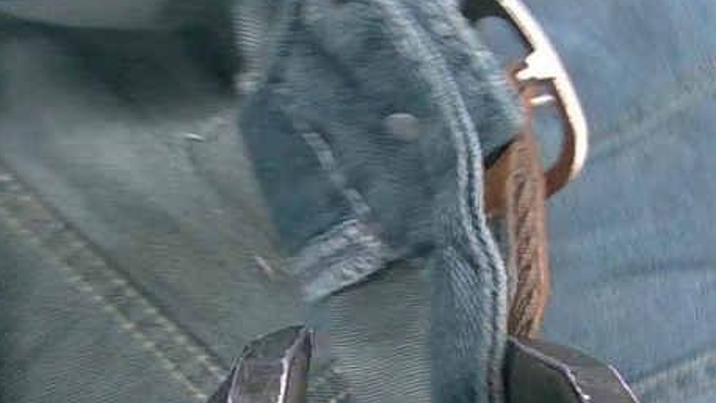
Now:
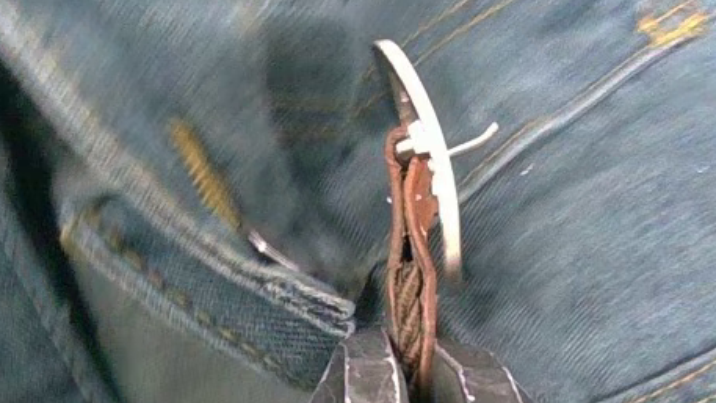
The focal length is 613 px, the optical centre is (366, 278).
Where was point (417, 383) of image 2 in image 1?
on the gripper
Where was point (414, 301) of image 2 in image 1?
moved
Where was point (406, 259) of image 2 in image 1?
moved
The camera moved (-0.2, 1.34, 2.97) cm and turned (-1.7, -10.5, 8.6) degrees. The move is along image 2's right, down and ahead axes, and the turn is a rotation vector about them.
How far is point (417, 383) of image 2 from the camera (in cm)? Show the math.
Same point in image 1: it moves with the camera, so can't triangulate
Depth ≈ 8.7 cm
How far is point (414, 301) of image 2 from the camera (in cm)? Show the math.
Same point in image 1: it moved, so can't triangulate
Depth ≈ 9.2 cm
